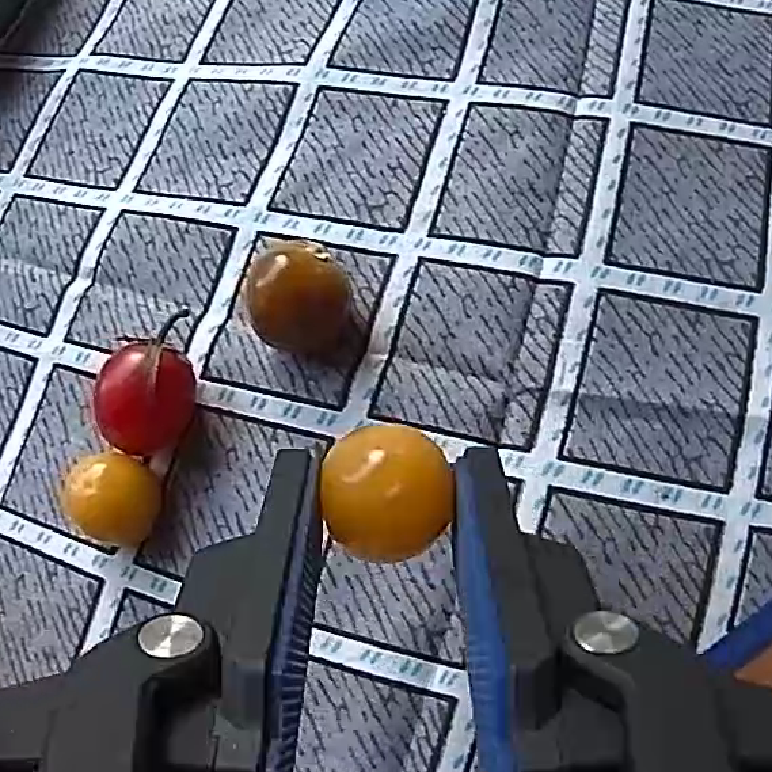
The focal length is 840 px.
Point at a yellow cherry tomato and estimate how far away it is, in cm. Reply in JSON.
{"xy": [386, 491], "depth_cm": 11.5}
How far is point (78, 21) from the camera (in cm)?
24.8
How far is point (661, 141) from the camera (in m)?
0.183
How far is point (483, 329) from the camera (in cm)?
17.0
